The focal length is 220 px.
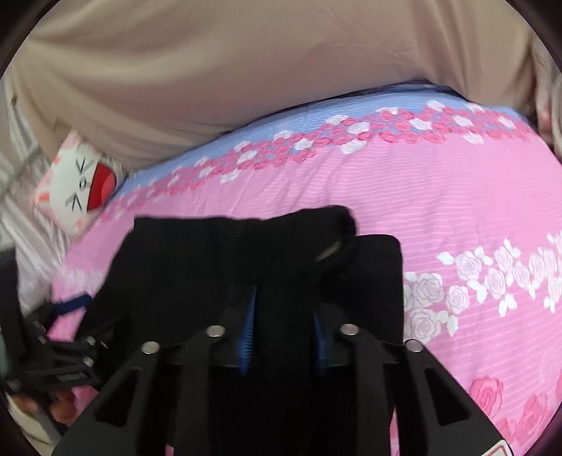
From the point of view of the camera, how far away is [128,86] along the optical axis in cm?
27.5

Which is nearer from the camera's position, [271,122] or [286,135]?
[286,135]

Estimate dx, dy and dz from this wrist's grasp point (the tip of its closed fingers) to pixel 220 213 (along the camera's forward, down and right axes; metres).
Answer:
(0.124, -0.065, -0.077)

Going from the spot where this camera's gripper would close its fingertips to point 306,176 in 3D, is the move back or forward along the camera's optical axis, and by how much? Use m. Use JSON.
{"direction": "forward", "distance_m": 0.110}

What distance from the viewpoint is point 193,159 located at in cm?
44.2

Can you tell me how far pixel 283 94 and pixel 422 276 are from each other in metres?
0.372

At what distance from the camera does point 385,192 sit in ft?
0.599

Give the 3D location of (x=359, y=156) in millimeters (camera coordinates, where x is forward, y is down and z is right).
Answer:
(230, -93, 87)

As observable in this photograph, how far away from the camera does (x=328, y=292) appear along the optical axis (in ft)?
0.430

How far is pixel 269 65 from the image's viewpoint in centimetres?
26.7

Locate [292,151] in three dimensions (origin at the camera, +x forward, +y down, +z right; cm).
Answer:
(29.3, -12.2, 1.2)

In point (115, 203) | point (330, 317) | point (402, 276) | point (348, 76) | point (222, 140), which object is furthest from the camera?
point (115, 203)

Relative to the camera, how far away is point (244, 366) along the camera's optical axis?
0.213 feet

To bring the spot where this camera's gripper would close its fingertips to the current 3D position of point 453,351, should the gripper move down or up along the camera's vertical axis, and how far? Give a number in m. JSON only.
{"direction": "down", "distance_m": 0.035}

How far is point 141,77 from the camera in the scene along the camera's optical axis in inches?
10.26

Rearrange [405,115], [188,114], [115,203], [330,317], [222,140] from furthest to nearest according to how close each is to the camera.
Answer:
[115,203] > [222,140] > [188,114] > [405,115] > [330,317]

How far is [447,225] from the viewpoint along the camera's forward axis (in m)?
0.137

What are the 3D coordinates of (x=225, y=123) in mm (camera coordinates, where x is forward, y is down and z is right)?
(421, -251, -128)

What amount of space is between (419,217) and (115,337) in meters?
0.276

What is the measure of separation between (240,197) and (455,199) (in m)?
0.234

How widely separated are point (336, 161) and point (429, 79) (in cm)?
29.4

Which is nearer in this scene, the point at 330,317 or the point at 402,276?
the point at 330,317

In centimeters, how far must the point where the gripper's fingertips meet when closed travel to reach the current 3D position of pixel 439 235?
12.4

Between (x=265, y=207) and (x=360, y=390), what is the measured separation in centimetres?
19.9

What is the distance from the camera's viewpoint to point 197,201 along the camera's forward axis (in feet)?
0.983

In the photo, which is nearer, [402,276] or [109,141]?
[402,276]
